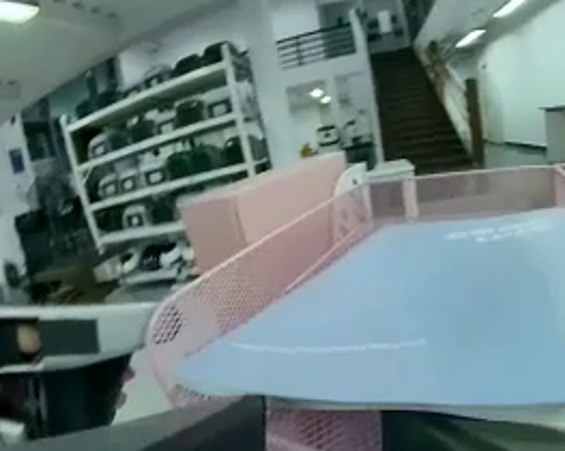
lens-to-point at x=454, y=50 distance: 17 ft
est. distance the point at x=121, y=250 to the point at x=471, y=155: 15 ft
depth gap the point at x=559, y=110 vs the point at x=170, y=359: 9 ft
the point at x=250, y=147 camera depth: 9 ft
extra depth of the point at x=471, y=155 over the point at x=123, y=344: 13 ft
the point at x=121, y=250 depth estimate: 11 ft
